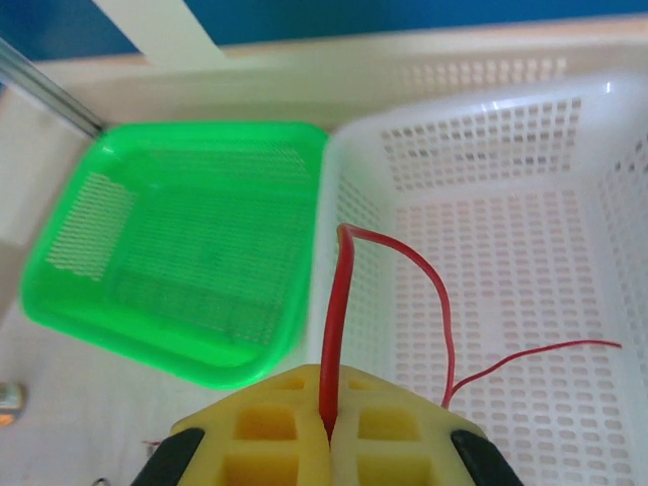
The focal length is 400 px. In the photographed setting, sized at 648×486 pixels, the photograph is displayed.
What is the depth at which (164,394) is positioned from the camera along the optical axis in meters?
0.452

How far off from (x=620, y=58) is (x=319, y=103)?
11.87 inches

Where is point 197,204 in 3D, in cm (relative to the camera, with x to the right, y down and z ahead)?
(-16.8, -5.3, 53.9)

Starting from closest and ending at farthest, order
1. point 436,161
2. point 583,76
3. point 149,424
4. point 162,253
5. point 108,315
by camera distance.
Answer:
point 583,76
point 436,161
point 149,424
point 108,315
point 162,253

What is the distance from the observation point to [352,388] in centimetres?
8.1

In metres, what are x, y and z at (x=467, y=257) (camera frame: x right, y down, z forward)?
(0.139, 0.014, 0.382)

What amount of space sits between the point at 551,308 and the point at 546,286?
0.065 feet

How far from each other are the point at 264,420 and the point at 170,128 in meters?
0.473

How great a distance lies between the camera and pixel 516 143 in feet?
1.171

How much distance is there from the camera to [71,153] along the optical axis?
0.726 m

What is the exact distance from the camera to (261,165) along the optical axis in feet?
1.546

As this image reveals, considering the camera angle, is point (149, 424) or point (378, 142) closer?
point (378, 142)

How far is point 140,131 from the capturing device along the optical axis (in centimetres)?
50.0

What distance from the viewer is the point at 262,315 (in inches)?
17.34

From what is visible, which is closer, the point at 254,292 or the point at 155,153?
the point at 254,292

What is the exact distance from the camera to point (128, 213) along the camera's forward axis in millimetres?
564

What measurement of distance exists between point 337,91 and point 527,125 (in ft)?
0.698
